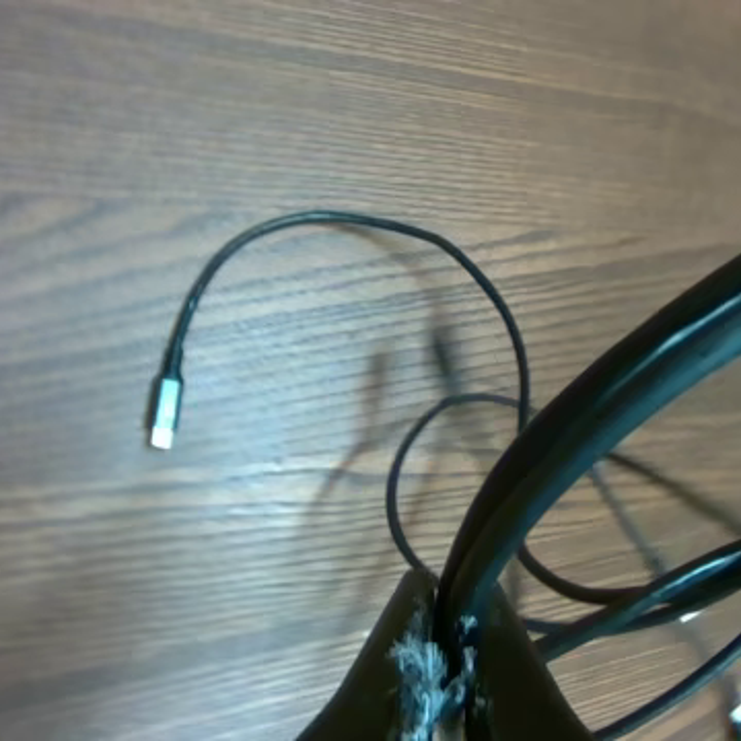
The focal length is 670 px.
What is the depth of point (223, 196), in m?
0.31
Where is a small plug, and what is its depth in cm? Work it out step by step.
Pixel: (165, 402)
Opposite edges: (161, 447), (168, 377)
Apparent size = sqrt((168 - 161)^2 + (447 - 377)^2) = 70 px
Physical size: about 3.0 cm
Distance from the camera = focal length * physical size / apparent size = 670 * 3.0 / 70 = 28.7 cm
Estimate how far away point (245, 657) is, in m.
0.29
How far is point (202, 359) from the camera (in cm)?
29.8
